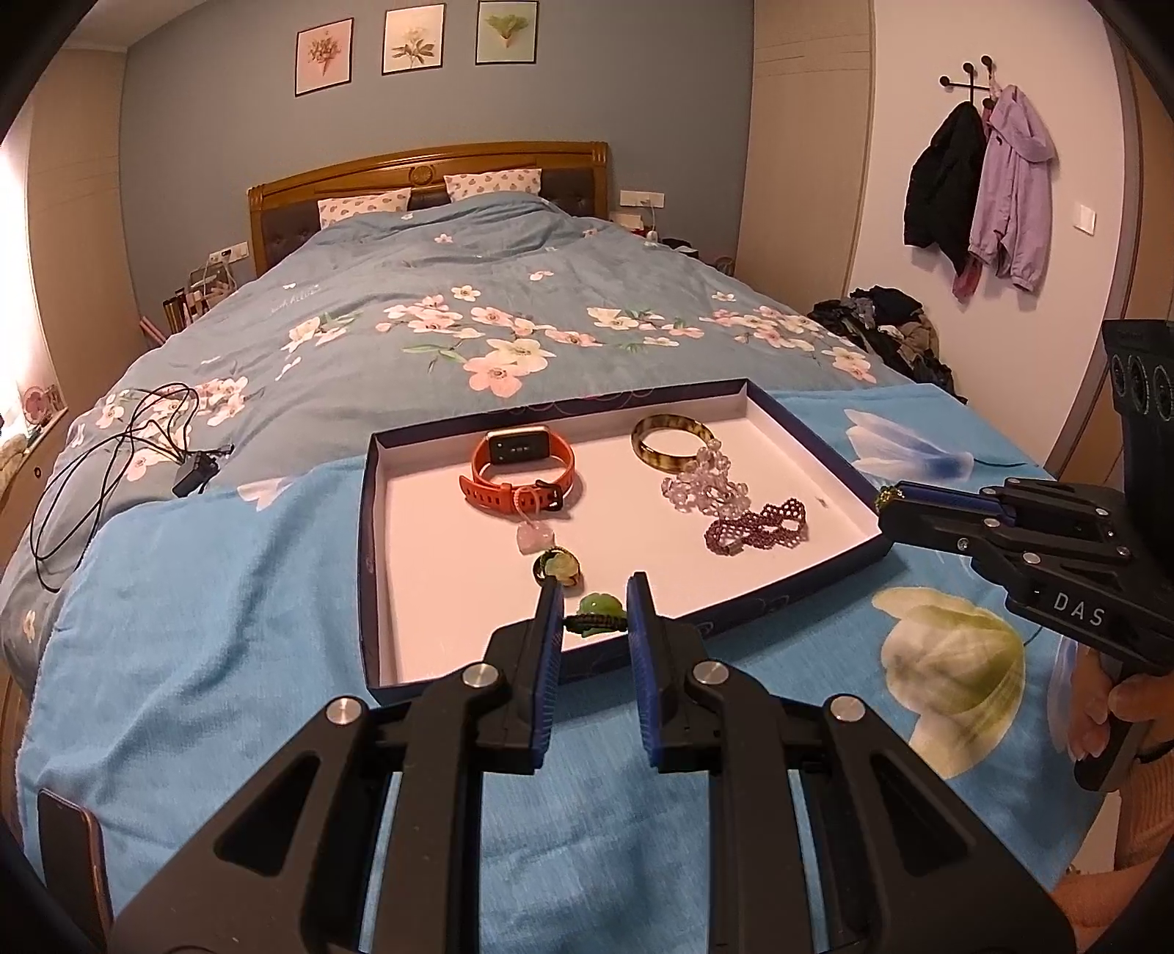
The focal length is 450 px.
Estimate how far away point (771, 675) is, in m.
0.186
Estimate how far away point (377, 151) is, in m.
1.554
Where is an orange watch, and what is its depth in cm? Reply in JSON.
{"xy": [519, 445], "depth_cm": 29.4}
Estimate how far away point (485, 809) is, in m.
0.135
